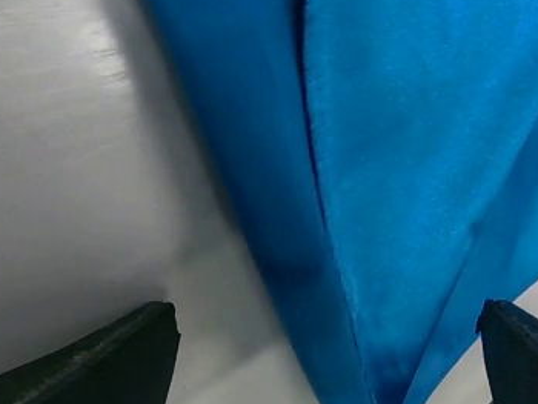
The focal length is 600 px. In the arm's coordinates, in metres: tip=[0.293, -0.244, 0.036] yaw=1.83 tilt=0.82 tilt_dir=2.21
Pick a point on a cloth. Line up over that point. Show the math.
Cloth: at (401, 43)
Spot straight below the gripper: (276, 274)
Gap right in the image ≈ 0.046 m
Gap up in the image ≈ 0.051 m
Image right, in the arm's axes = (cos(yaw), sin(yaw)) = (cos(1.83), sin(1.83)) = (-0.256, 0.967)
Image up, in the arm's axes = (-sin(yaw), cos(yaw)) = (-0.967, -0.256)
Move = gap right · image right + gap up · image up = 0.046 · (-0.256, 0.967) + 0.051 · (-0.967, -0.256) = (-0.061, 0.031) m
Target = tip + move = (0.293, -0.244) + (-0.061, 0.031) = (0.232, -0.213) m
Length of the move = √((-0.061)² + 0.031²) = 0.068 m
Lined up already (within 0.02 m)? 0.068 ≥ 0.02, so no
